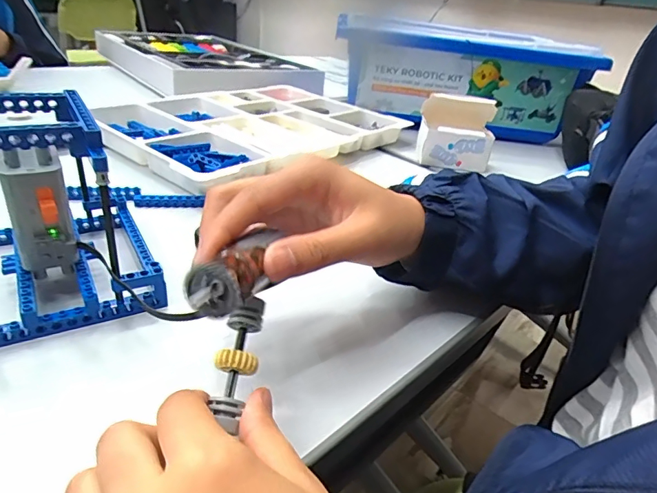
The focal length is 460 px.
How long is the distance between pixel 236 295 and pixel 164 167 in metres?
0.315

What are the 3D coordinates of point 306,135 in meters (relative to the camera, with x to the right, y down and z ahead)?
(-0.027, -0.140, 0.579)

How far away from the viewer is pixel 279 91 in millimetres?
764

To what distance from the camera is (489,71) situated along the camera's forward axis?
0.696 m

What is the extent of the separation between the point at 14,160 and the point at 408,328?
0.854 feet

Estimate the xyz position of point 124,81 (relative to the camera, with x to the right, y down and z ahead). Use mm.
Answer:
(-416, -337, 945)

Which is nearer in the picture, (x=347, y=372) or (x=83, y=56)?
(x=347, y=372)

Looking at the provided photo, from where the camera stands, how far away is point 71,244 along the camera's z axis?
279 millimetres

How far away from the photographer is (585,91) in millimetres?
640

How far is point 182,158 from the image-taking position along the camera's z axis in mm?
458

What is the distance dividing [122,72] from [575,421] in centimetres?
98.3

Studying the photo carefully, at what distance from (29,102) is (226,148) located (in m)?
0.229

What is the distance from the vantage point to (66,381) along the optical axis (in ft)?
0.856

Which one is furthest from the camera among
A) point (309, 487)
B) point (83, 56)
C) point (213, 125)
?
point (83, 56)

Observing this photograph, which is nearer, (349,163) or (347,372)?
(347,372)

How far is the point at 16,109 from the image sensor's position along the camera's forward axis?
11.61 inches

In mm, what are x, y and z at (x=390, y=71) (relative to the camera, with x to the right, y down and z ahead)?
(95, -268, 710)

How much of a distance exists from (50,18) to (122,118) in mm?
2325

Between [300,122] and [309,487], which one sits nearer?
[309,487]

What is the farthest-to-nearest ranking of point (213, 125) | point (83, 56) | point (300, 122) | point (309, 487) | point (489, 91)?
point (83, 56)
point (489, 91)
point (300, 122)
point (213, 125)
point (309, 487)

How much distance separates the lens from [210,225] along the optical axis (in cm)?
22.3

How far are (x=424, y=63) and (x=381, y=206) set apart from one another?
1.706 ft

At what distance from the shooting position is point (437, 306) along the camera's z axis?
33.9 centimetres
